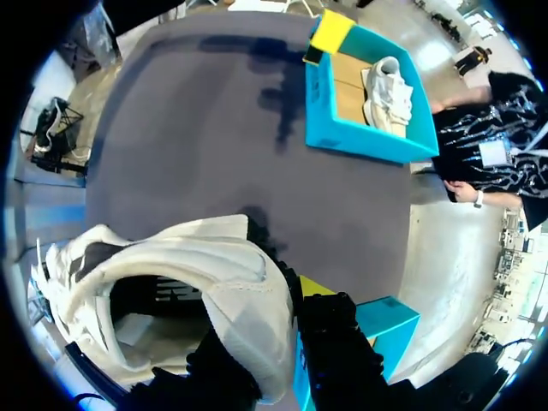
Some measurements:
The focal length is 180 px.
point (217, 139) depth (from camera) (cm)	34.9
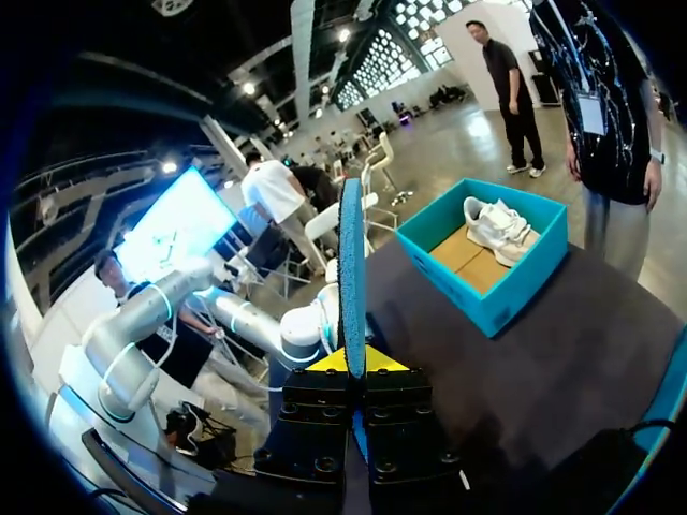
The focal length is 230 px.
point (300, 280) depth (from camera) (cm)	289.2
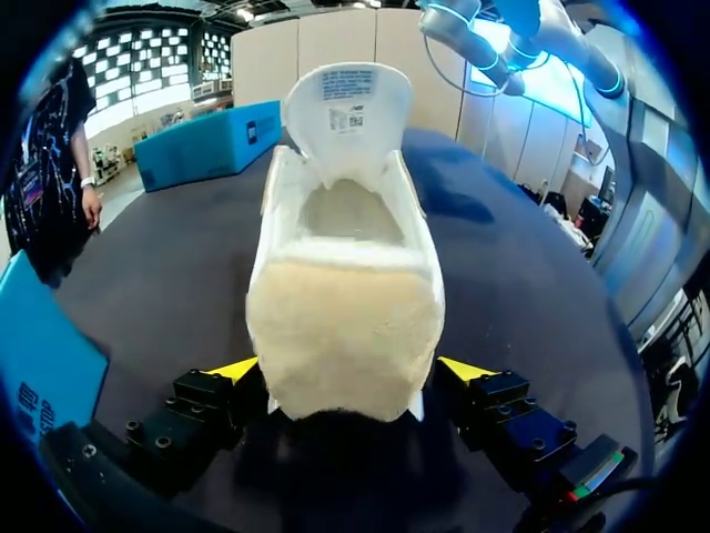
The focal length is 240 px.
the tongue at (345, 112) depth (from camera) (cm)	11.9
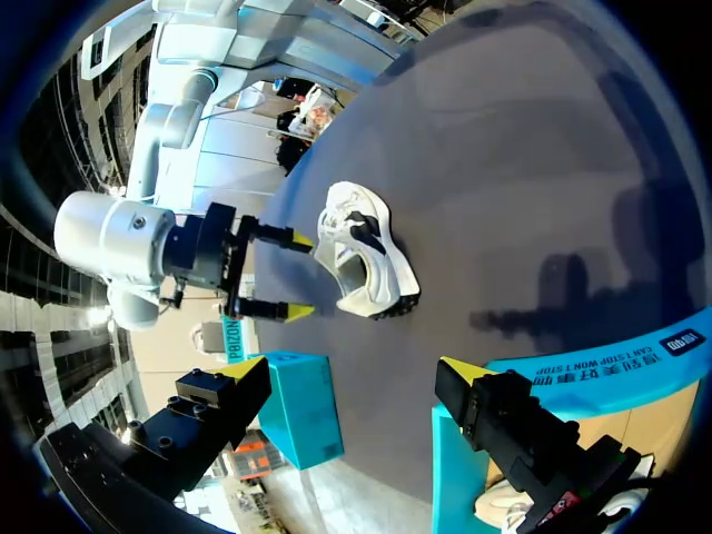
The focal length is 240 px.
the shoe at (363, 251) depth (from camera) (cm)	34.3
